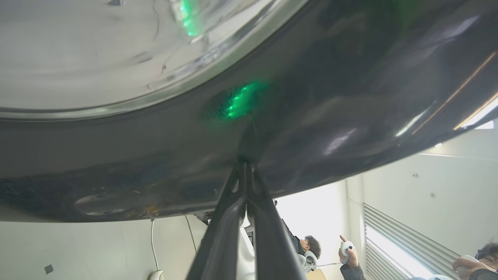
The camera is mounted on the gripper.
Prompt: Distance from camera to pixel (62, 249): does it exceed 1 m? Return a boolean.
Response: false

